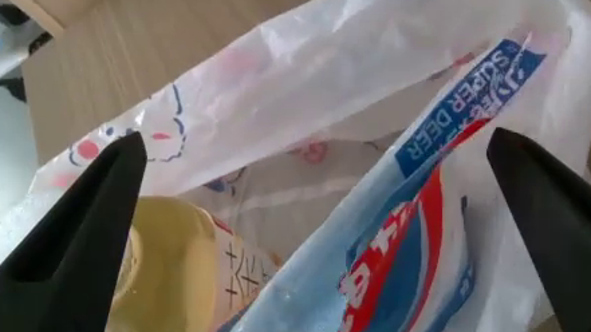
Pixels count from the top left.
**Question:** Of the point at (572, 109) and the point at (78, 161), which sits deeper in the scene?
**Answer:** the point at (78, 161)

**Question:** Let me know the depth of the point at (252, 62). Spell it out.
**Answer:** nineteen centimetres

**Question:** I want to know how far the point at (204, 303) is from the camera. Spell it out.
**Answer:** fifteen centimetres

**Question:** The point at (300, 40) or the point at (62, 11), farther from camera?
**Answer:** the point at (62, 11)

**Question:** How distant is the point at (204, 303) from the point at (78, 161)? Spell it out.
**Answer:** twelve centimetres

**Question:** Now find how far the point at (572, 109) is from the point at (361, 42). Spell it out.
**Answer:** nine centimetres

**Question:** Does the point at (361, 42) sit beyond the 42 centimetres mark from the camera?
**Answer:** no

